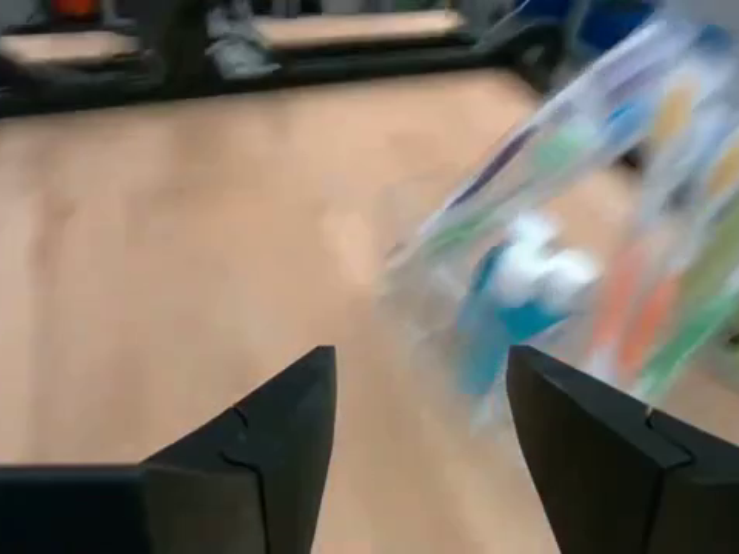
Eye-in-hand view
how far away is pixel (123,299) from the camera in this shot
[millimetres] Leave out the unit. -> 319
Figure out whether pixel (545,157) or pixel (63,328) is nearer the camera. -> pixel (545,157)
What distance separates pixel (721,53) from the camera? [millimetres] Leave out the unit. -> 186
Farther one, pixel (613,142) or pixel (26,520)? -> pixel (613,142)
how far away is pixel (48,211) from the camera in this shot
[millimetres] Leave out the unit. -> 369
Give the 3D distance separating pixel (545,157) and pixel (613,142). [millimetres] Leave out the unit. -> 29
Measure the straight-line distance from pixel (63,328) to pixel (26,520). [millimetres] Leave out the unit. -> 309
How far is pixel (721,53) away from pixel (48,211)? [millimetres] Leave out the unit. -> 417
